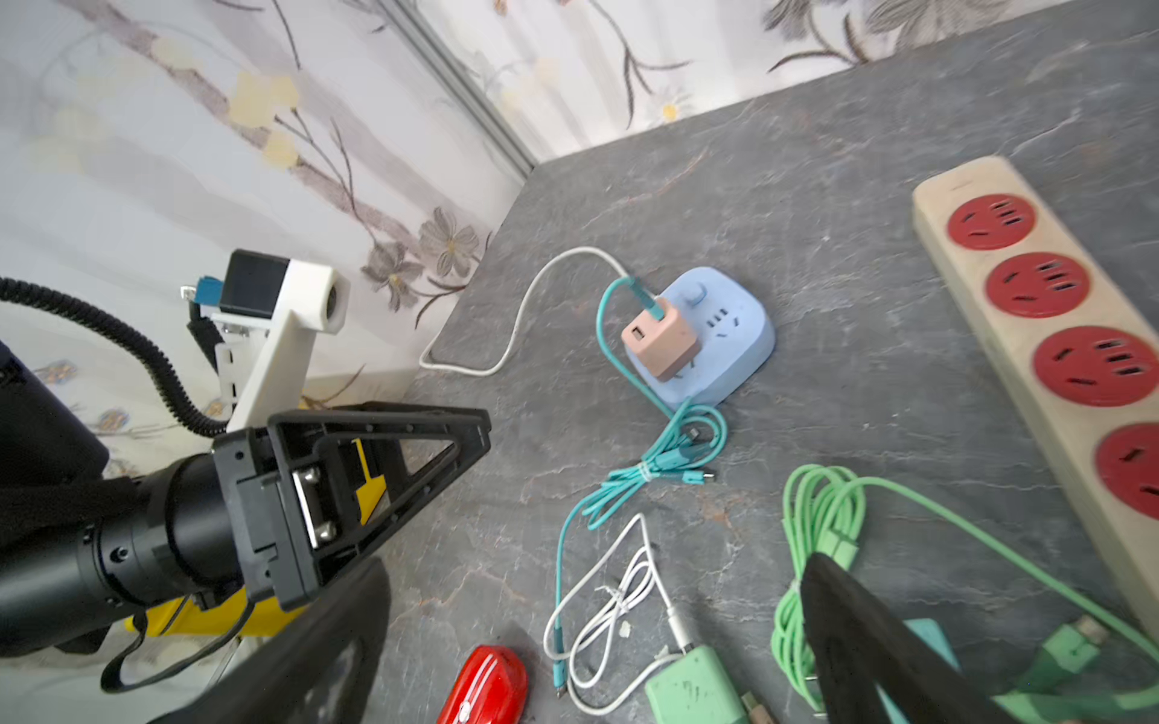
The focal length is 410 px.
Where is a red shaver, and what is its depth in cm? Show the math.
Pixel: (486, 689)
Opposite edges: (454, 684), (528, 684)
Size in the image = 528 − 454 = 74 px
Actual size ≈ 5.0 cm
Depth = focal length × actual size ÷ size in the image = 410 × 5.0 ÷ 74 = 27.7 cm
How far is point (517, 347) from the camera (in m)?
0.500
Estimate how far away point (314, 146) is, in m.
0.559
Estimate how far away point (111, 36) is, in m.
0.424
